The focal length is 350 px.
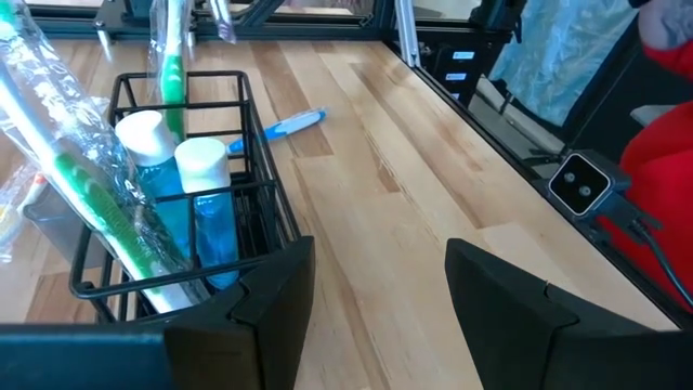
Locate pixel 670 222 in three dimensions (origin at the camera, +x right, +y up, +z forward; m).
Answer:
(0.288, -0.022, 0.310)

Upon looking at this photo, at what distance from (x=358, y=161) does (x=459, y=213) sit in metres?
0.107

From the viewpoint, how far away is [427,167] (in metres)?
0.353

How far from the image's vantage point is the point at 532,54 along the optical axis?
6.936ft

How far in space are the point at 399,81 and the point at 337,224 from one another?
0.974ft

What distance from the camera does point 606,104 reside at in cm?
178.4

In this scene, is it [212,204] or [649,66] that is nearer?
[212,204]

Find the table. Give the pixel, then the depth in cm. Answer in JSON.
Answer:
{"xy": [379, 303], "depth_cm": 23.1}

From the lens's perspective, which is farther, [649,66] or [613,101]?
[613,101]

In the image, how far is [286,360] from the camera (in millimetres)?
76

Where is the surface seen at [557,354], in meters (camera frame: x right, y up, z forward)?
(0.034, -0.026, 0.057)

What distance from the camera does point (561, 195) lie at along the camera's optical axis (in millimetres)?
320

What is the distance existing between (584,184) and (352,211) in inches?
7.98

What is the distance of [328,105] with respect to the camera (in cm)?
42.1

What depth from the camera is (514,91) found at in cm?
228.1

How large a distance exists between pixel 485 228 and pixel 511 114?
2303 millimetres

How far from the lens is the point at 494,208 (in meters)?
0.319

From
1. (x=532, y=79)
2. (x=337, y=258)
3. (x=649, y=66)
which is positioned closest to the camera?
(x=337, y=258)
